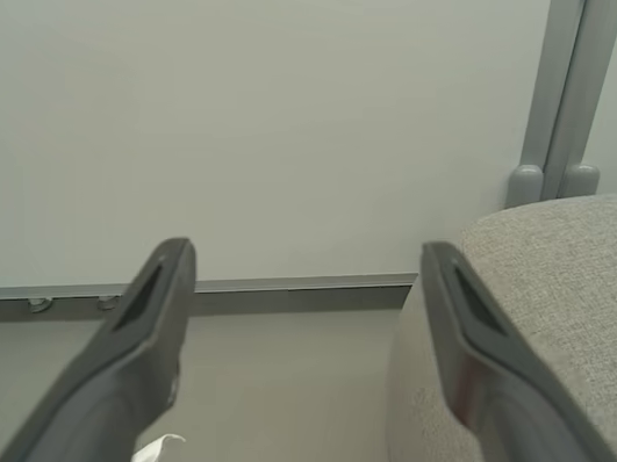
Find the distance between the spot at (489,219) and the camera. Its depth is about 423 millimeters.
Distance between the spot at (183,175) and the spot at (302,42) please 209 millimeters
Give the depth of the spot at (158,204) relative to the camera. I'd estimate 685 millimeters.
